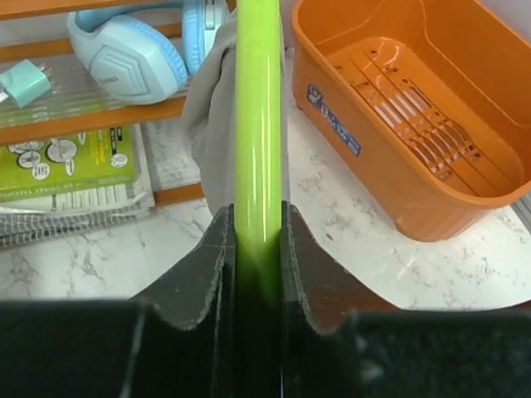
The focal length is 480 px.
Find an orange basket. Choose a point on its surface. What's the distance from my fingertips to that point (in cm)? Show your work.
Where the fingertips would meet: pixel (261, 217), depth: about 14.9 cm
Orange basket: pixel (450, 116), depth: about 75.8 cm
Forward = object depth - fingertip depth = 75.8 - 14.9 = 60.9 cm
Right of the fingertips: about 29.4 cm
Down from the fingertips: about -8.4 cm
Distance = sqrt(forward^2 + right^2 + down^2) = sqrt(60.9^2 + 29.4^2 + (-8.4)^2) = 68.1 cm
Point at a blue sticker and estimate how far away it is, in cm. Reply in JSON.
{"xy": [314, 94], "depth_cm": 67.1}
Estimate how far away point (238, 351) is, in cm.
10.8
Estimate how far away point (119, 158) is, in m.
0.623
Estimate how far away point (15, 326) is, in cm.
3.3
